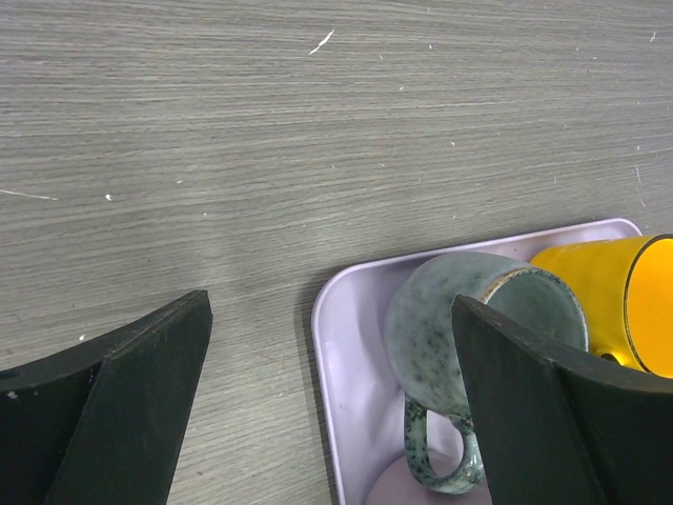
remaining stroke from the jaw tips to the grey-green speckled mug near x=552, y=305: 1.5 inches
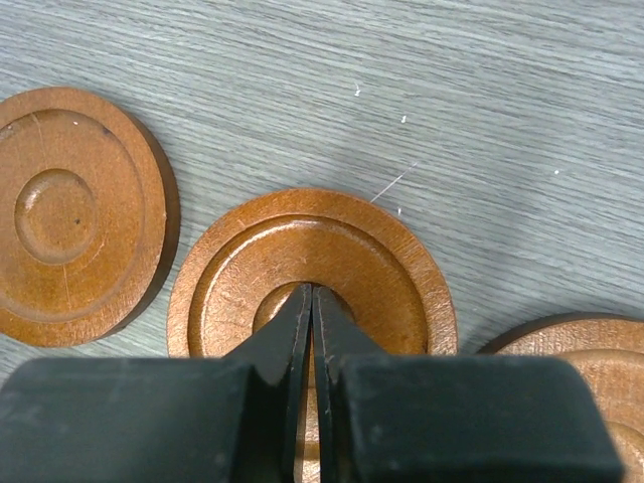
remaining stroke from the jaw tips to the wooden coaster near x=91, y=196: 1.6 inches
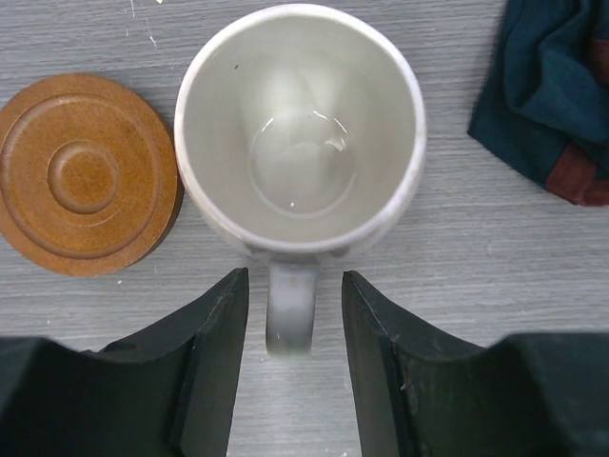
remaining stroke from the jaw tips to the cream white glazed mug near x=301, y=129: 2.9 inches
